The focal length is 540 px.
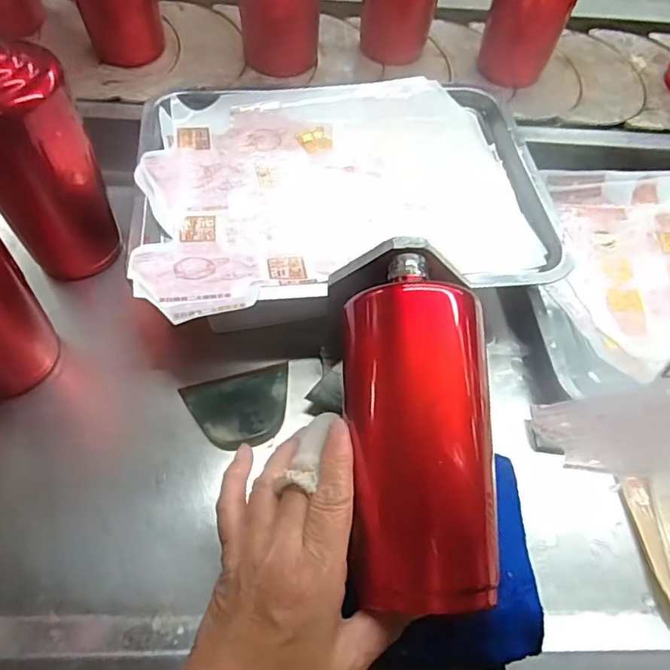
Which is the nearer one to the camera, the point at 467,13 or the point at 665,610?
the point at 665,610

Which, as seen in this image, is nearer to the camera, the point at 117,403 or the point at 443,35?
the point at 117,403

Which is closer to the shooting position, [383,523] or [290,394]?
[383,523]

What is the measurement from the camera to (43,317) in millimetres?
411

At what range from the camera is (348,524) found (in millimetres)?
269

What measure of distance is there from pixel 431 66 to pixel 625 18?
0.298 meters

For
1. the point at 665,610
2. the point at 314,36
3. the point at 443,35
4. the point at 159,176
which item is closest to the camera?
the point at 665,610

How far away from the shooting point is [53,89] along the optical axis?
36.2cm

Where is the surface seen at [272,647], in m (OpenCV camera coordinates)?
(-0.028, 0.140, 0.242)

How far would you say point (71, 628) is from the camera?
12.83 inches

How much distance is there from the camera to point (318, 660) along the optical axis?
0.247m

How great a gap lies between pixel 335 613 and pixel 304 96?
0.463m

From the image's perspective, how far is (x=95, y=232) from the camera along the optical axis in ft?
1.477

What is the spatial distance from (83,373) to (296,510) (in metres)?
0.240

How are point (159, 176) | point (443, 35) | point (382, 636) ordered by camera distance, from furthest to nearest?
point (443, 35), point (159, 176), point (382, 636)

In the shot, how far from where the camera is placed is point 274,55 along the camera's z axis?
58.1 centimetres

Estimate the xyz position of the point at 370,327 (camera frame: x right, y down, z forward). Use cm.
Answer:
(2.1, -0.5, 31.3)

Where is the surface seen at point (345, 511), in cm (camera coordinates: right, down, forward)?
(0.5, 8.8, 27.1)

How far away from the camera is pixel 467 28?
0.658 m

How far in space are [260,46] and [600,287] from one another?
0.423m

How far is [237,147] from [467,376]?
12.65 inches

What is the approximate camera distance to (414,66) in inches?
24.54

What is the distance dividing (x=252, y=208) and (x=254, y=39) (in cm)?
23.2
